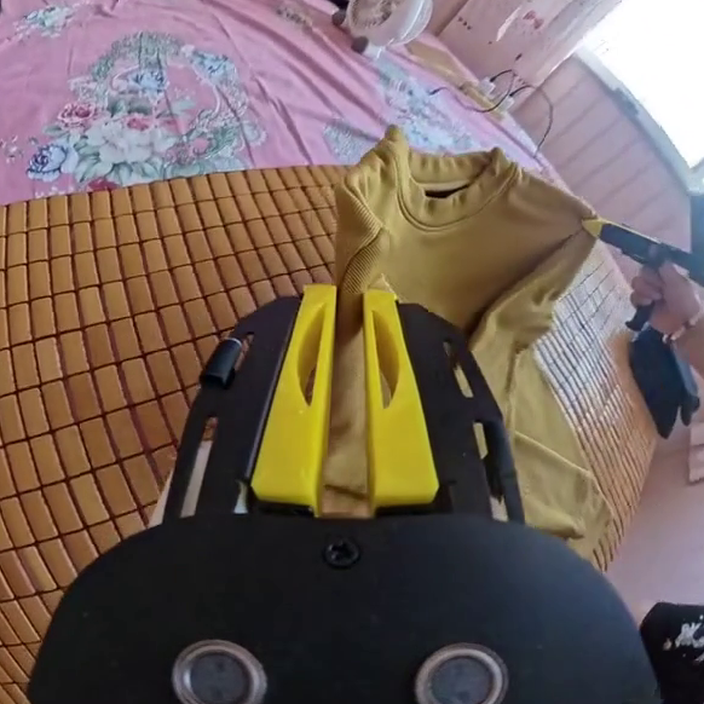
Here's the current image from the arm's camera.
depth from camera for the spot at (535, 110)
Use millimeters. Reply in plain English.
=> That's 1263 mm.
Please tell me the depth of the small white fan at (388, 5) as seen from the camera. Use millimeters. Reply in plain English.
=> Roughly 541 mm.
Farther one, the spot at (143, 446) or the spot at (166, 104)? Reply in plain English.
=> The spot at (166, 104), by depth.
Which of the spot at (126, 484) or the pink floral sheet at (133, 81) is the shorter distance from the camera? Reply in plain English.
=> The closer one is the spot at (126, 484).
